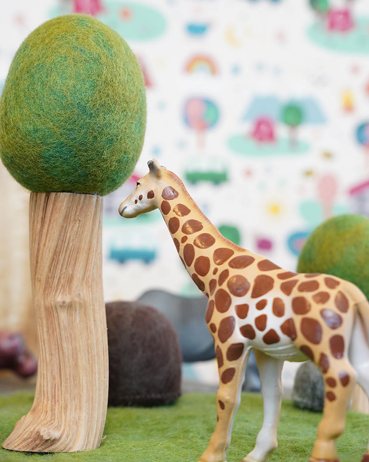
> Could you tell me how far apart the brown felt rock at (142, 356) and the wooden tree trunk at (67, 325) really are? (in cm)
8.7 cm.
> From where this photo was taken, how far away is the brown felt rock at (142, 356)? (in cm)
50.6 cm.
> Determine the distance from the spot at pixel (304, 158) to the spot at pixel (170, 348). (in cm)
29.8 cm.
